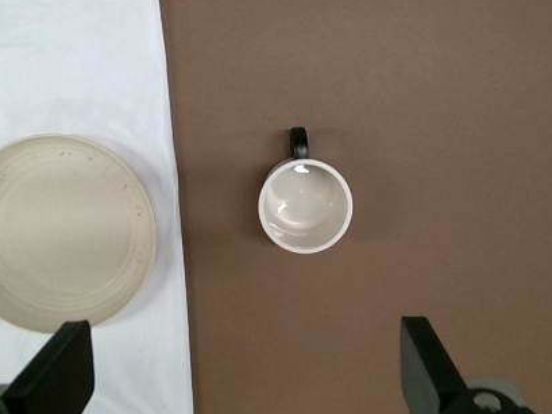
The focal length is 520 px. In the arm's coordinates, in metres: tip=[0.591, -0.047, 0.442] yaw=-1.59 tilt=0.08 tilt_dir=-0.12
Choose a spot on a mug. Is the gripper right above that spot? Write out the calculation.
Mug: pixel (305, 204)
Where the gripper would land: (265, 182)
Error right in the picture ≈ 0.046 m
Error up in the picture ≈ -0.035 m
Picture right, in the arm's axes = (cos(yaw), sin(yaw)) = (cos(-1.59), sin(-1.59)) = (-0.019, -1.000)
Picture up, in the arm's axes = (-sin(yaw), cos(yaw)) = (1.000, -0.019)
Move = error right × picture right + error up × picture up = 0.046 × (-0.019, -1.000) + (-0.035) × (1.000, -0.019) = (-0.036, -0.045) m
Goal = tip + move = (0.591, -0.047) + (-0.036, -0.045) = (0.555, -0.092) m
Distance to move = √((-0.036)² + (-0.045)²) = 0.058 m
Lined up (within 0.02 m)? 0.058 ≥ 0.02, so no
